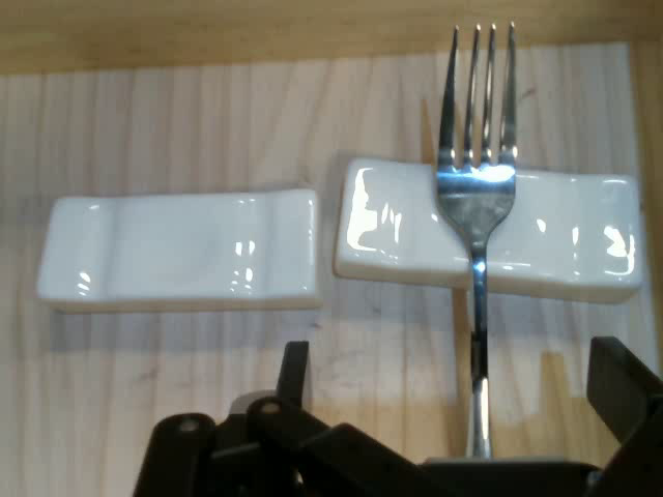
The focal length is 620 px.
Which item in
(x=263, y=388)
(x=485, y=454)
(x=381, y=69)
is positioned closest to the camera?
(x=485, y=454)

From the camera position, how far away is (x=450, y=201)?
223mm

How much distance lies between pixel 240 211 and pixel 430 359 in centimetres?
9.0

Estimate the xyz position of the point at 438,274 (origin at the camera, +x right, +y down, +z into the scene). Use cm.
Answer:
(3.9, 1.0, 22.7)

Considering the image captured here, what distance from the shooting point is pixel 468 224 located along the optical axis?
22.1 cm

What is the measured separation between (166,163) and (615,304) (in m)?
0.184

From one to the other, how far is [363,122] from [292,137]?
0.029m

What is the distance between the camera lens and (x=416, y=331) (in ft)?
0.776

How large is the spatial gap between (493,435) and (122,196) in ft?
0.567

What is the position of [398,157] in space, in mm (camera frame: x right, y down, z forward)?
(27, -36, 251)

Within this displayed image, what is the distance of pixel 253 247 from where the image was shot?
0.231m

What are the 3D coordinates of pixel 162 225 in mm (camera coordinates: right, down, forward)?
(-64, -9, 237)

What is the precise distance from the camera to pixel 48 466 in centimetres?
24.1

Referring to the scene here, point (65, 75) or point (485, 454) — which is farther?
point (65, 75)

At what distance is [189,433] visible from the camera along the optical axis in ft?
0.391

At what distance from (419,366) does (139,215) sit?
0.120m

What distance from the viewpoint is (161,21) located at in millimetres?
237

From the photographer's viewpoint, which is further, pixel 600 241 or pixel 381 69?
pixel 381 69

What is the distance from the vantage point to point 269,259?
0.229 meters

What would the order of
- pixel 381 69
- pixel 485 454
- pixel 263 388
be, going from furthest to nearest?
pixel 381 69 → pixel 263 388 → pixel 485 454

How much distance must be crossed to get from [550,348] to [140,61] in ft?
0.659

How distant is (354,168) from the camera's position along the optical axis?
235mm

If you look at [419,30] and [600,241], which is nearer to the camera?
[600,241]
